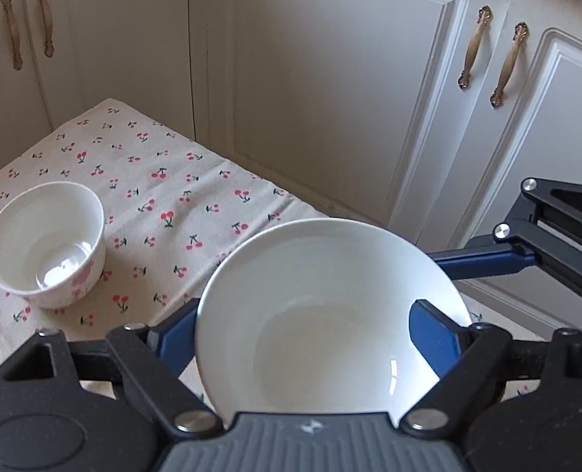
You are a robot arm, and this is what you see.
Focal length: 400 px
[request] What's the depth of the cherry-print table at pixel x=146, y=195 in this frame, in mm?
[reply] Approximately 356 millimetres.
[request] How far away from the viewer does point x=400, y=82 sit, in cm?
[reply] Looks like 61.4 centimetres.
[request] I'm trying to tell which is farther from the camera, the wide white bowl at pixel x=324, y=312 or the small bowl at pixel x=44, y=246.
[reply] That's the small bowl.
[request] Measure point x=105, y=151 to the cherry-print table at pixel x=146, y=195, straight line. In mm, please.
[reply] roughly 96 millimetres
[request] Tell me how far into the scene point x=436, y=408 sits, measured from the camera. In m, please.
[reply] 0.061 metres or so.
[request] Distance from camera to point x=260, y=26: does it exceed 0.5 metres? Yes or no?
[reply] yes
